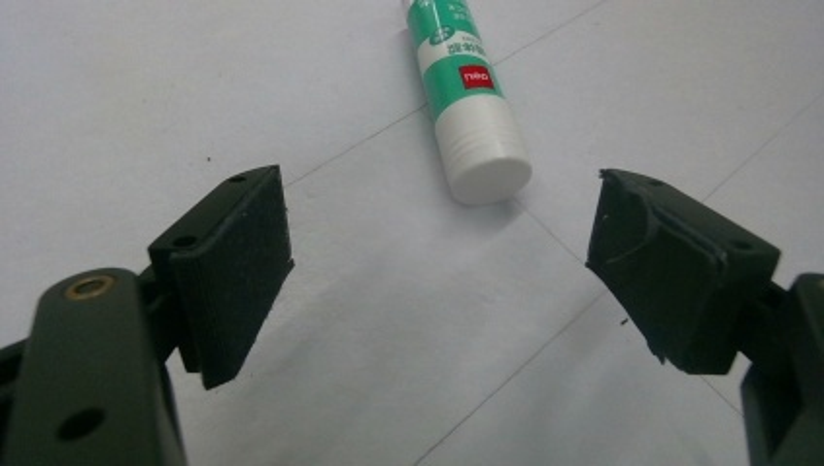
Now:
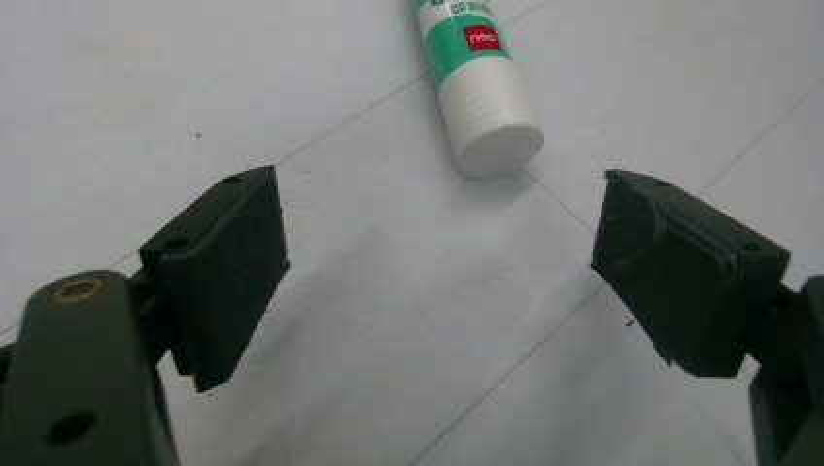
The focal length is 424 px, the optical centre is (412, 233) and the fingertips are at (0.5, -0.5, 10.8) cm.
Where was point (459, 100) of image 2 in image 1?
[454, 133]
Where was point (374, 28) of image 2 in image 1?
[376, 62]
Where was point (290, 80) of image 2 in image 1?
[296, 110]
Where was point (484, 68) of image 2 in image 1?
[477, 105]
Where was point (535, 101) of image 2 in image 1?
[525, 135]
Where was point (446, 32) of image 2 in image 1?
[442, 69]
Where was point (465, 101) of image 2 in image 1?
[459, 135]
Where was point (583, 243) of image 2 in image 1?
[569, 268]
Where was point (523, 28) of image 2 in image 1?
[514, 65]
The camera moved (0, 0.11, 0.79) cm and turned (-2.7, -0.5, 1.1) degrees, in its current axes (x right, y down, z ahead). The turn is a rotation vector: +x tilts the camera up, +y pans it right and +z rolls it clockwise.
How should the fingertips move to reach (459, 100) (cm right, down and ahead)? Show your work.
In image 1: (454, 133)
Lens distortion: small, but the shift is too small to rely on once the turn is undone
Estimated depth ~ 11.9 cm
Right of the camera = (x - centre x) * depth / focal length = (459 - 412) * 11.9 / 424 = 1.3 cm
Down from the camera = (y - centre y) * depth / focal length = (100 - 233) * 11.9 / 424 = -3.7 cm
Offset = (right, down, depth) - fingertips = (1.3, -3.7, 11.9) - (0.5, -0.5, 10.8) = (0.8, -3.2, 1.1) cm
Would closing now pinch that exact spot? no
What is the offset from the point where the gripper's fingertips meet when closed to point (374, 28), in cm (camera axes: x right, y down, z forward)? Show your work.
In image 1: (376, 62)
Lens distortion: small, but the shift is too small to rely on once the turn is undone
Estimated depth ~ 16.0 cm
Right of the camera = (x - centre x) * depth / focal length = (374 - 412) * 16.0 / 424 = -1.4 cm
Down from the camera = (y - centre y) * depth / focal length = (28 - 233) * 16.0 / 424 = -7.7 cm
Offset = (right, down, depth) - fingertips = (-1.4, -7.7, 16.0) - (0.5, -0.5, 10.8) = (-1.9, -7.2, 5.2) cm
Would closing now pinch that exact spot? no
